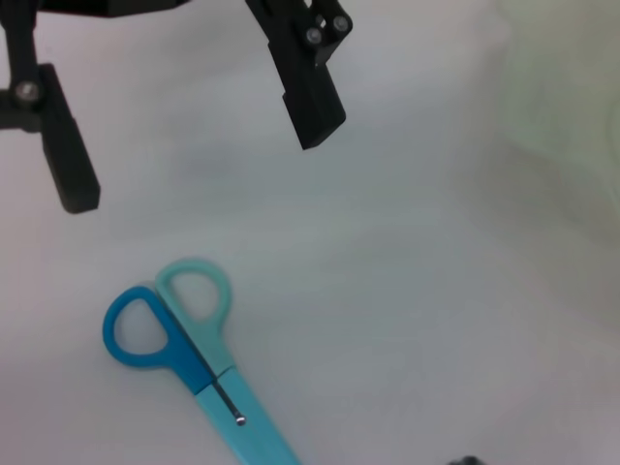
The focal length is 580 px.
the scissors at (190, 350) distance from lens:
23 cm
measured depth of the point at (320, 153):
28 cm
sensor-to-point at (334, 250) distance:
26 cm
